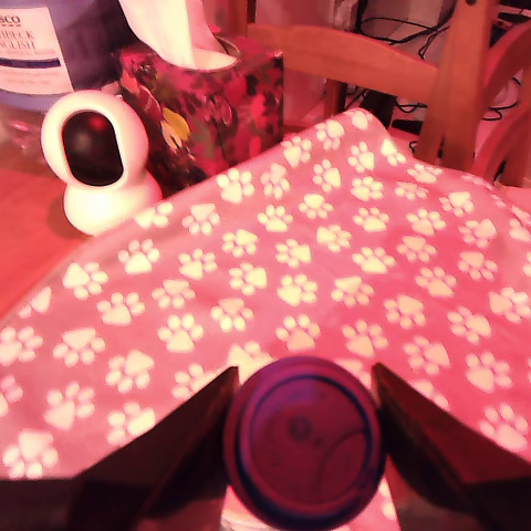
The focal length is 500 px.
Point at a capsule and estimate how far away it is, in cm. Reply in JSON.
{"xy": [303, 439], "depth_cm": 10.6}
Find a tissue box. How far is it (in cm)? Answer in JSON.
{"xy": [201, 95], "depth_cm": 38.5}
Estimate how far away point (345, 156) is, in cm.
50.6
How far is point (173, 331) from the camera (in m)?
0.379
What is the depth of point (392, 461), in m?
0.105
